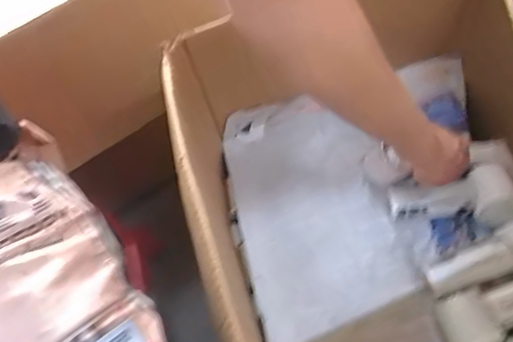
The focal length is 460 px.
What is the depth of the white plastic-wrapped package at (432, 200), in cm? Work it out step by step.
Edge pixels: (389, 203), (476, 195)
True size ≈ 11.2 cm
Size in the image = sqrt((476 - 389)^2 + (203 - 195)^2) = 87 px
Depth = focal length * true size / size in the image = 460 * 11.2 / 87 = 59.2 cm
